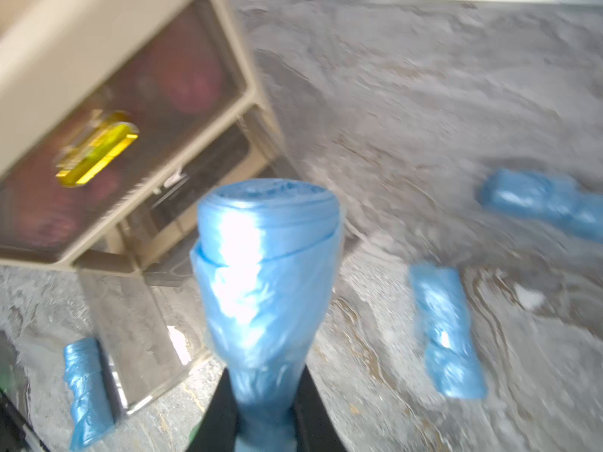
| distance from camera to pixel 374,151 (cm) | 31.9 |
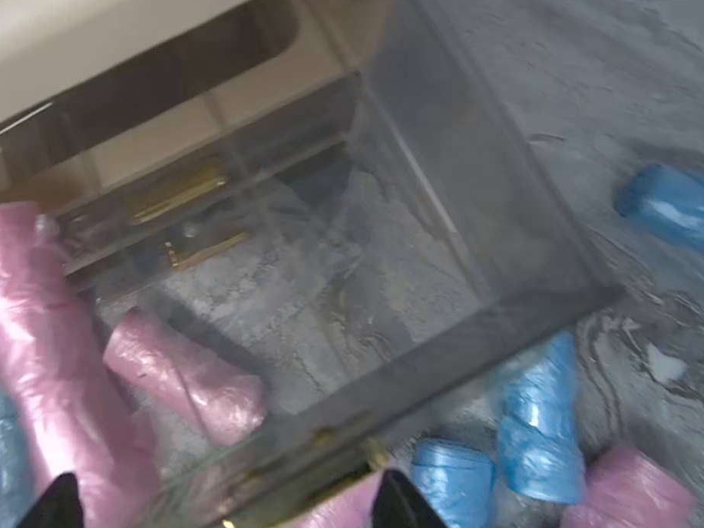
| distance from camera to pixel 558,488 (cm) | 32.2 |
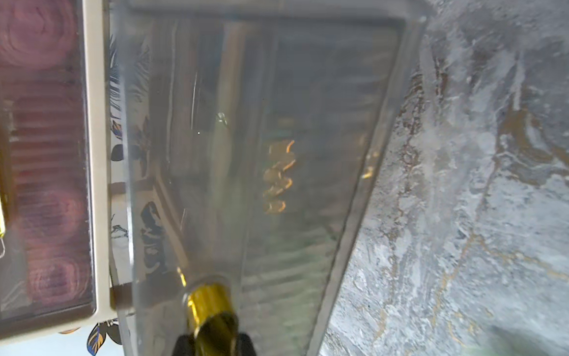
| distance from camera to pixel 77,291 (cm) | 17.9 |
